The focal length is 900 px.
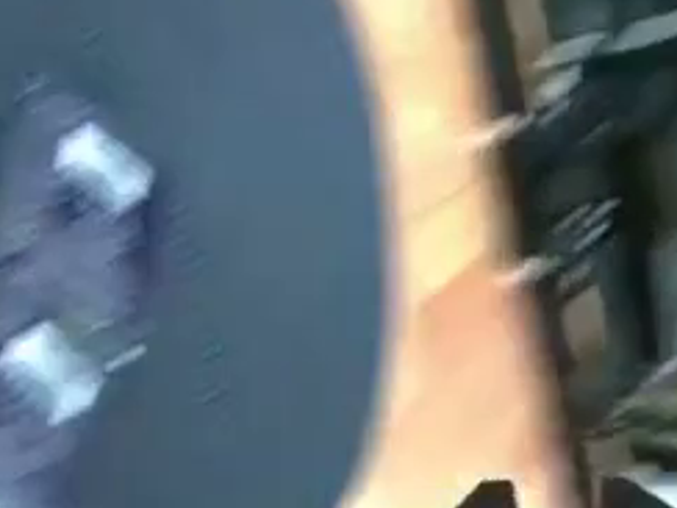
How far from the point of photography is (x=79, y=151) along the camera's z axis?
1.024 ft

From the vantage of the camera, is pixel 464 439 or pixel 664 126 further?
pixel 664 126

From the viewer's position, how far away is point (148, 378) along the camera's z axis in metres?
0.324

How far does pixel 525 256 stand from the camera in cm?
70.2

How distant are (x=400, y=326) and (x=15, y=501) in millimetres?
270

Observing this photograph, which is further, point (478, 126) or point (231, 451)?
point (478, 126)

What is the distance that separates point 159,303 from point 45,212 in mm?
56

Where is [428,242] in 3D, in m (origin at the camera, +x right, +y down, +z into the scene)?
(0.056, -0.006, 0.552)

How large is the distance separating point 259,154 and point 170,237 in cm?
7.4

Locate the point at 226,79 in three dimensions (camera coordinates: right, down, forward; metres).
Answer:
(-0.045, -0.071, 0.391)

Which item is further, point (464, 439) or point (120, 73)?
point (464, 439)

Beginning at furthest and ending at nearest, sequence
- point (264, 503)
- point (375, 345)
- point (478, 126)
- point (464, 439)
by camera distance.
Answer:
point (478, 126) → point (464, 439) → point (375, 345) → point (264, 503)

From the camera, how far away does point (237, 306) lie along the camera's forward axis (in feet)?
1.226

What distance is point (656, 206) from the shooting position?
0.668 meters

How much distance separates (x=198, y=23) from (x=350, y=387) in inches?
7.13

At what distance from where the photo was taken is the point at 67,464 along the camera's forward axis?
28.7 centimetres

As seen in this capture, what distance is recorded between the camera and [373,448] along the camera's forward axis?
0.458 meters

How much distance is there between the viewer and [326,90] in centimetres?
46.3

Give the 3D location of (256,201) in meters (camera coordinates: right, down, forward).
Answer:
(-0.034, -0.021, 0.396)

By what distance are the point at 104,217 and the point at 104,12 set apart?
2.86 inches

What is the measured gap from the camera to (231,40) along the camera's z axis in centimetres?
39.7

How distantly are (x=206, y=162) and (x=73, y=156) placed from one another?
0.233 ft

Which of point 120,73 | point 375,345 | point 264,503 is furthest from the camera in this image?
point 375,345
